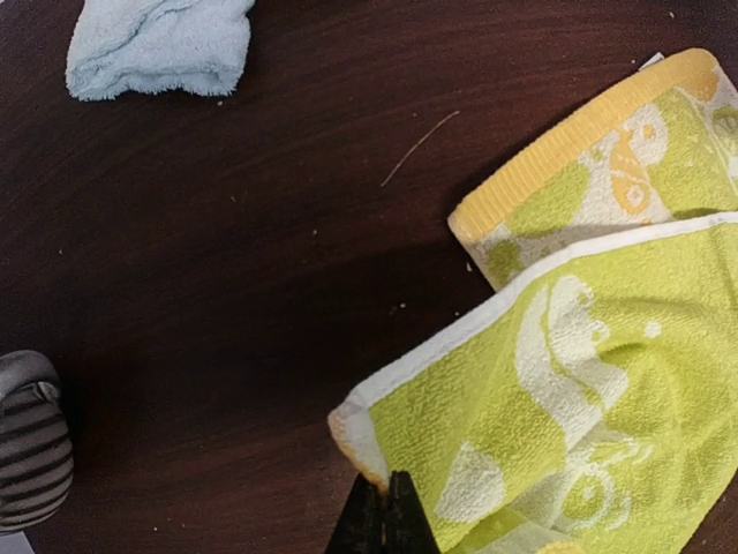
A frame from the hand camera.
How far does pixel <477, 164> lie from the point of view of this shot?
17 centimetres
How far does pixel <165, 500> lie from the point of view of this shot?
17 centimetres
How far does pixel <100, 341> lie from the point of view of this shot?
18 centimetres
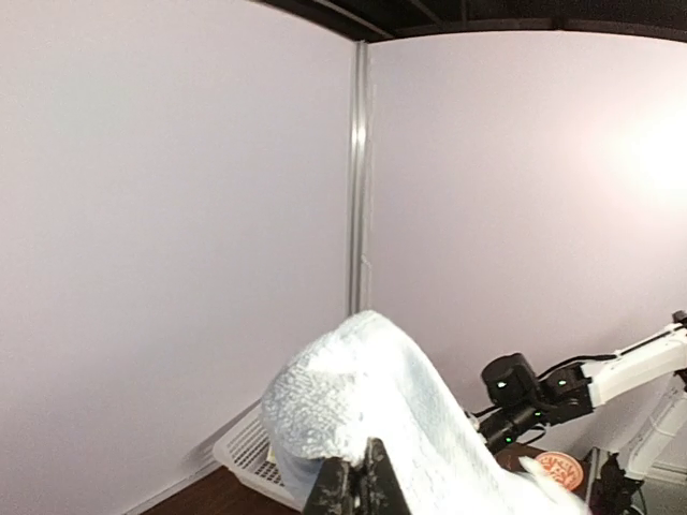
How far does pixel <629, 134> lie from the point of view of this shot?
57 centimetres
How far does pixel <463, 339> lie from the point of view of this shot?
86 centimetres
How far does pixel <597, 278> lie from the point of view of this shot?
66 centimetres
